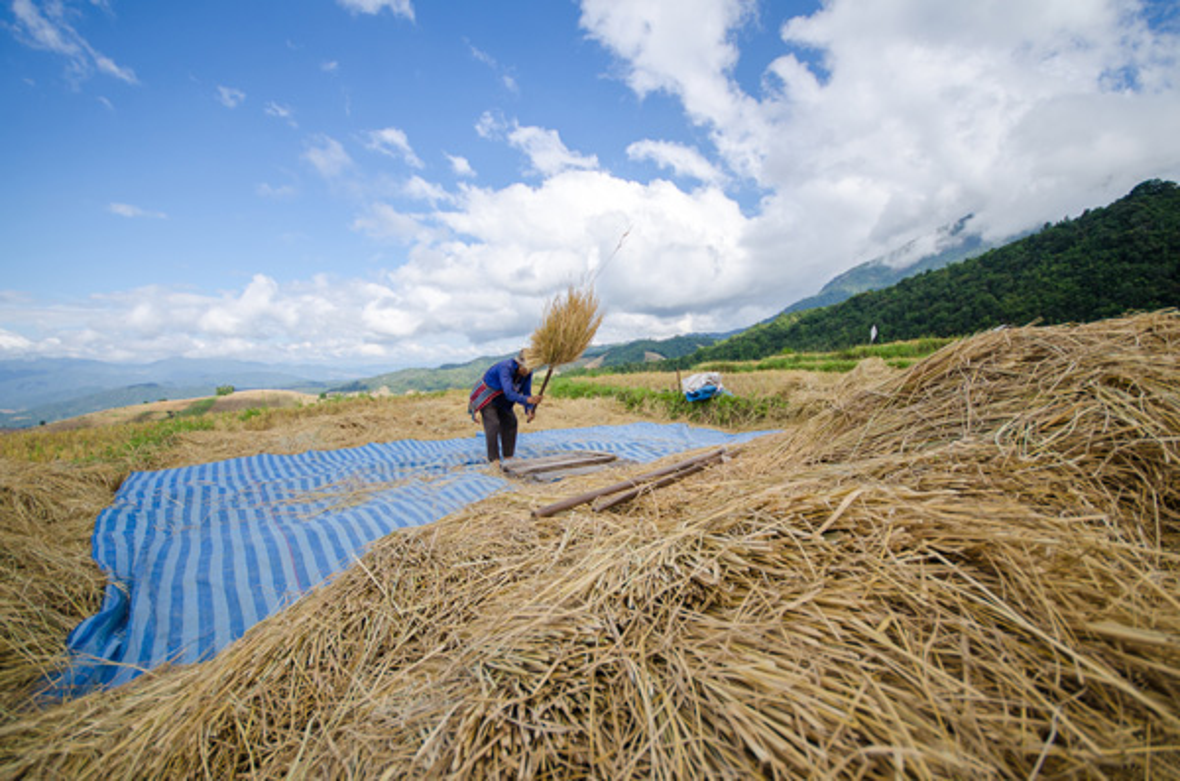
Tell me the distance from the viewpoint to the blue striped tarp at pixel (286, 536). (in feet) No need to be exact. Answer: 13ft
